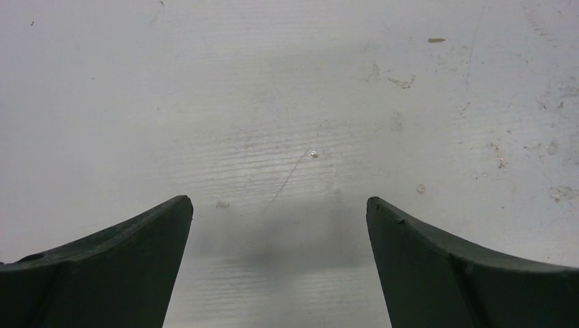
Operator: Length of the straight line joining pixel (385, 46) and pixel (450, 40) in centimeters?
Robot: 4.9 centimetres
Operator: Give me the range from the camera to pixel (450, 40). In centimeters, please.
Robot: 21.5 centimetres
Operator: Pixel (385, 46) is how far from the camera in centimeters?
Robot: 21.4 centimetres
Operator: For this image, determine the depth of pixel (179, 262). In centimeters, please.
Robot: 13.5 centimetres
